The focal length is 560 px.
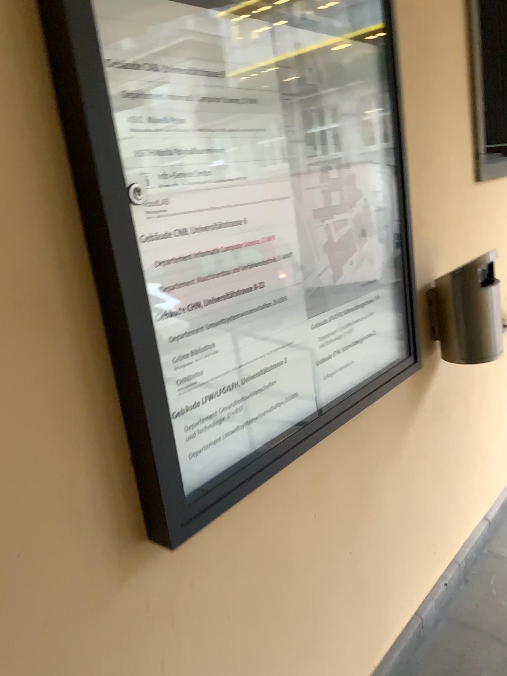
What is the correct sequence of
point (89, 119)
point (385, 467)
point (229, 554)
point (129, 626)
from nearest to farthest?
point (89, 119)
point (129, 626)
point (229, 554)
point (385, 467)

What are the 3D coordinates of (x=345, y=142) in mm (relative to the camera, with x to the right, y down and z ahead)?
(222, -445, 1336)

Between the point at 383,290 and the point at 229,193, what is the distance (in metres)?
0.61

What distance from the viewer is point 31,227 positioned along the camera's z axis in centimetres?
76

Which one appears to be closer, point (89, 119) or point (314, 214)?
point (89, 119)

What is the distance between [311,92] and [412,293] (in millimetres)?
703

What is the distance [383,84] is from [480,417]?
1.26 m

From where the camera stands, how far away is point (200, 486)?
100 cm

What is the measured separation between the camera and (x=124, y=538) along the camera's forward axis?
91cm

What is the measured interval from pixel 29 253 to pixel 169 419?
0.34 m

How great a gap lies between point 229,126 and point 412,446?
1.15m

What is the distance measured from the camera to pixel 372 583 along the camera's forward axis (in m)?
1.57

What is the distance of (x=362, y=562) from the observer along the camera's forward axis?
1516 mm

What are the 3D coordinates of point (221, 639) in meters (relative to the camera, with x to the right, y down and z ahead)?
(-0.06, 0.60, 1.10)

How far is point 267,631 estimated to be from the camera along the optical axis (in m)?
1.20

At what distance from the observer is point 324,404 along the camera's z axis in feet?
4.25

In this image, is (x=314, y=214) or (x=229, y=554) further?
(x=314, y=214)

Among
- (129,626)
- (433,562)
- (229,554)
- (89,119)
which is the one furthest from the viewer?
(433,562)

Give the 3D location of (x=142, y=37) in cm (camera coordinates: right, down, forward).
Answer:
(-17, -45, 86)

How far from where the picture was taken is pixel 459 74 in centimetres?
189

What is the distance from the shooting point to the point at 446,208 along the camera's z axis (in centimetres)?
193

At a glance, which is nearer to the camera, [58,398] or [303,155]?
[58,398]

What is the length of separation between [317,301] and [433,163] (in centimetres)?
90
